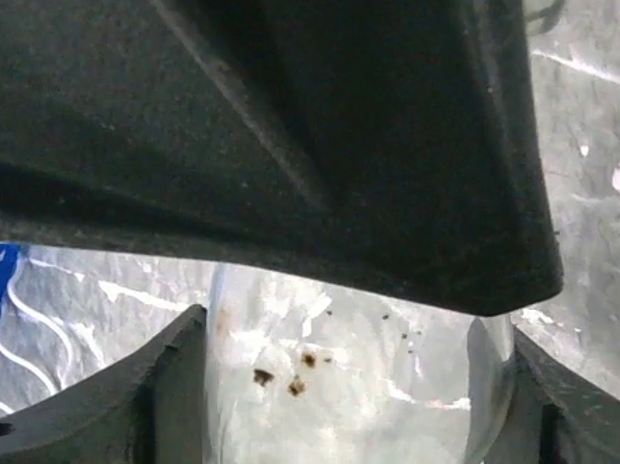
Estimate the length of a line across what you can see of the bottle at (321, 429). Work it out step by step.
Real size: about 6.1 cm
Edges: (205, 423), (492, 438)
Size in the image = sqrt((492 - 205)^2 + (438 - 423)^2) = 287 px
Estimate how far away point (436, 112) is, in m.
0.060
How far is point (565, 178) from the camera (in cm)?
20.0
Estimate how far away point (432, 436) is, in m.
0.123
